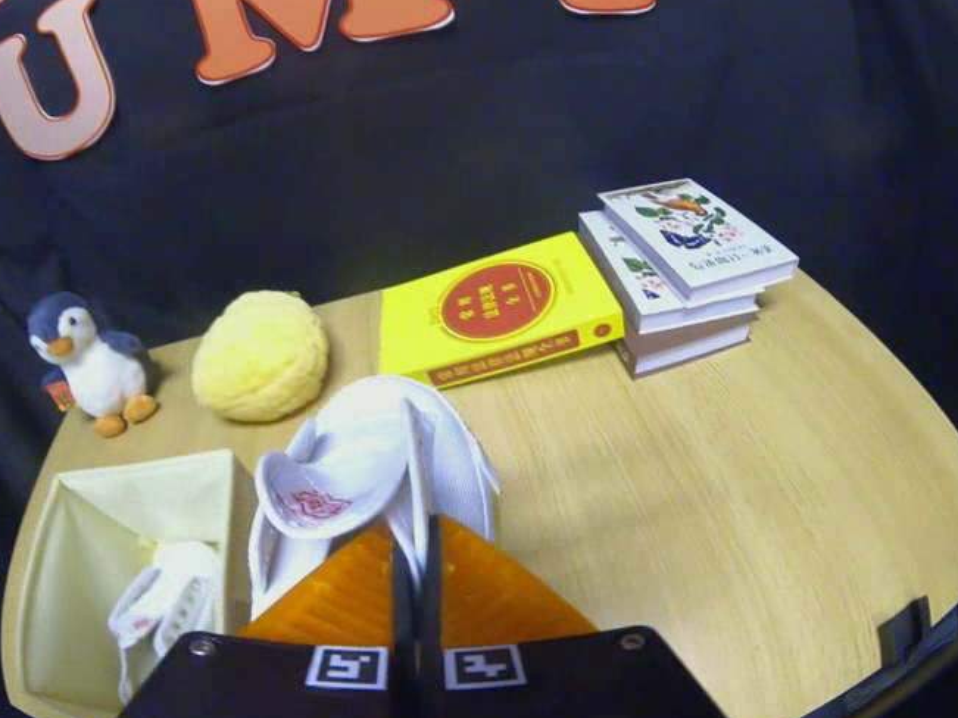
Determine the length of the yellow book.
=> Approximately 25.6 cm.
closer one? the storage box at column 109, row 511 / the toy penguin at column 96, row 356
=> The storage box.
